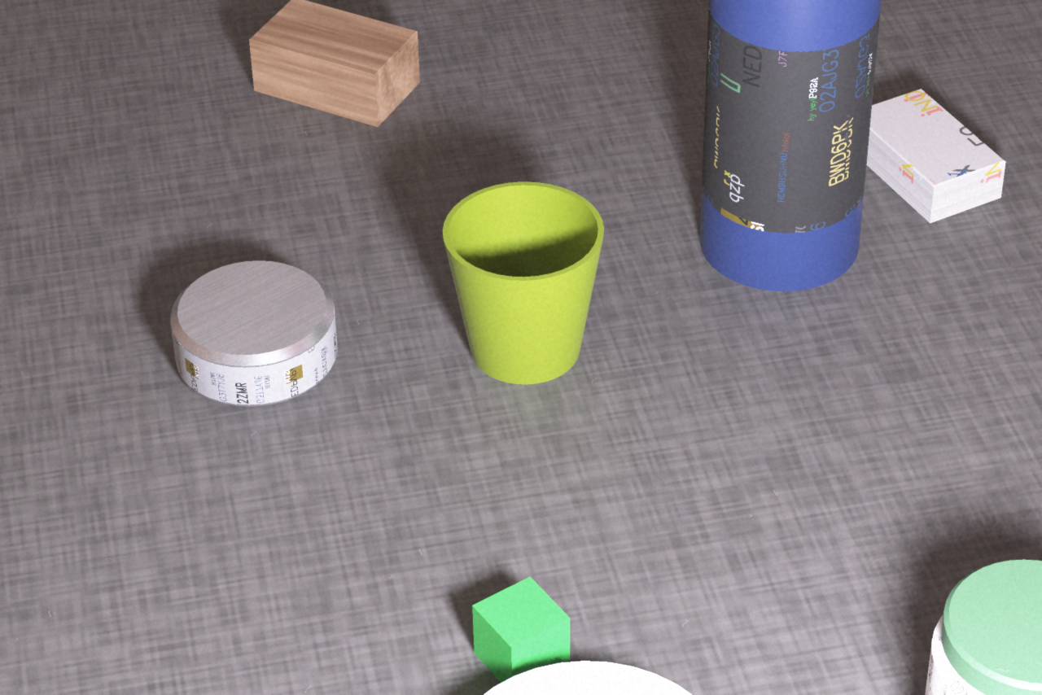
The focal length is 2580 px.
Given 0.6 metres, is point [632, 512] nearer the camera than that? Nope.
Of the cup near [523, 309] and point [701, 41], which is a longer way from the camera? point [701, 41]
Camera-to-cube near [520, 631] range? Use m. A rough figure will do. Digits only. 1.2
If I'm looking through this camera, how far away is the box near [931, 157]? Use m. A rough figure will do. Digits only. 1.4
Check whether point [497, 226] lies at a greater depth than point [522, 670]. Yep.
